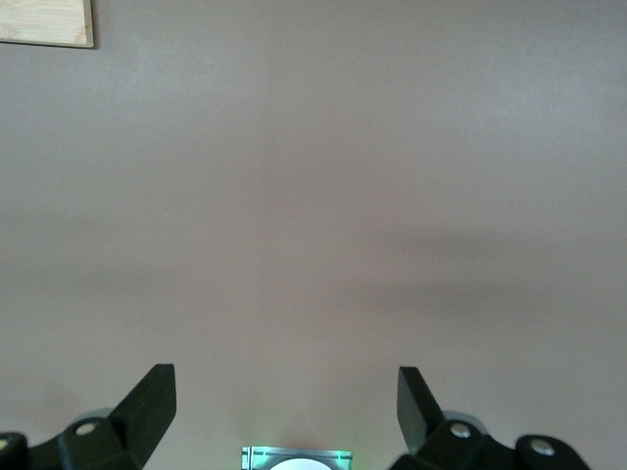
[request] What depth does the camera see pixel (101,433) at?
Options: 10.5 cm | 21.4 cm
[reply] 10.5 cm
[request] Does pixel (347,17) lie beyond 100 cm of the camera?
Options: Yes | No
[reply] No
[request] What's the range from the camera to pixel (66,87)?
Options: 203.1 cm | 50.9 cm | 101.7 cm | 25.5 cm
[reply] 50.9 cm
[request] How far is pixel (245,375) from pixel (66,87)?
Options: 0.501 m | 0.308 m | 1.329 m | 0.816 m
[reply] 0.501 m
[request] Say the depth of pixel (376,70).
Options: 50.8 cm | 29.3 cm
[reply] 50.8 cm
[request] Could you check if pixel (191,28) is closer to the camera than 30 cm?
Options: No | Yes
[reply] No
